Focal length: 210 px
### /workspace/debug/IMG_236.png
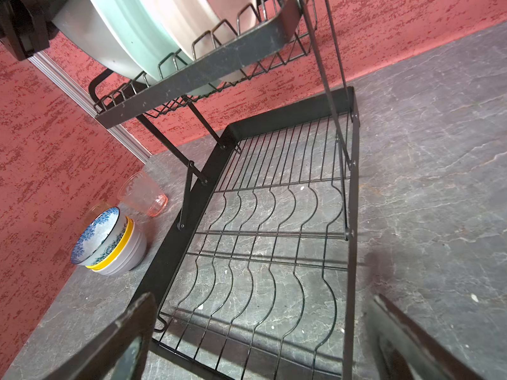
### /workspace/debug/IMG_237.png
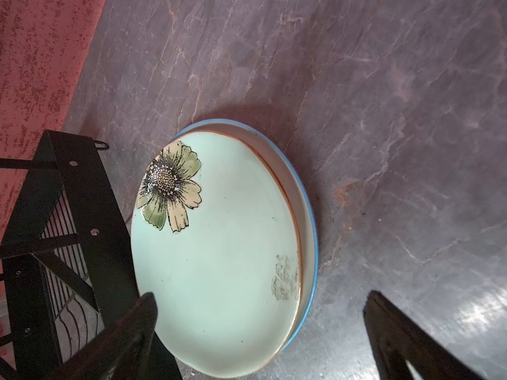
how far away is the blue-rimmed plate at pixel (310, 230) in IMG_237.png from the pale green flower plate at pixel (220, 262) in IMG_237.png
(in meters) 0.100 m.
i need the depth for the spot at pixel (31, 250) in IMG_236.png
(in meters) 0.587 m.
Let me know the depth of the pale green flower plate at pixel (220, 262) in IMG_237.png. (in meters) 0.205 m.
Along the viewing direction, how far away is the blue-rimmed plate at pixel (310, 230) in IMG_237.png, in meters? 0.146 m.
